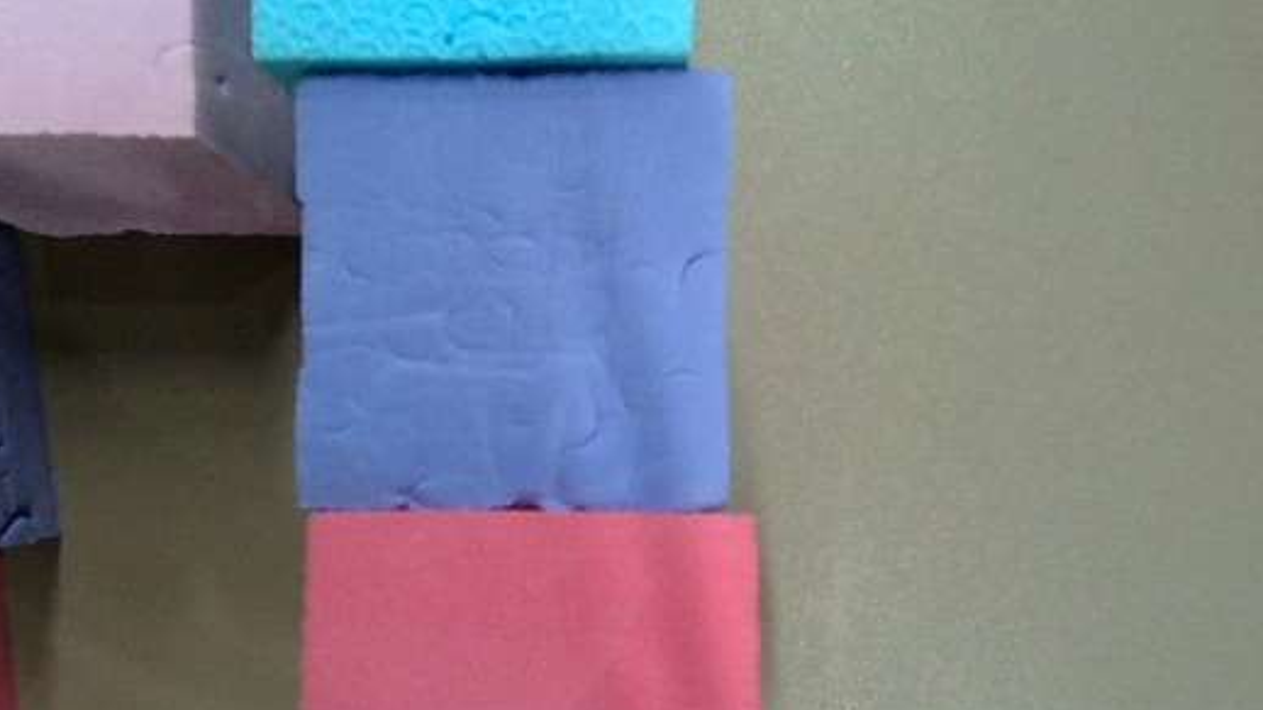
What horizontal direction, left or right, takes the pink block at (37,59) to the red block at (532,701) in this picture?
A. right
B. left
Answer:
A. right
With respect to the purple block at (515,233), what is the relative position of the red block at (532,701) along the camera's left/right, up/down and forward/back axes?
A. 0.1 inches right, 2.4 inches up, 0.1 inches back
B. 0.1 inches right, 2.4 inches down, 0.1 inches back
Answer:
B. 0.1 inches right, 2.4 inches down, 0.1 inches back
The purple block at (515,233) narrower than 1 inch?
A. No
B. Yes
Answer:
A. No
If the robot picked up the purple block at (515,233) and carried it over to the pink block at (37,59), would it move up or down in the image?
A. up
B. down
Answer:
A. up
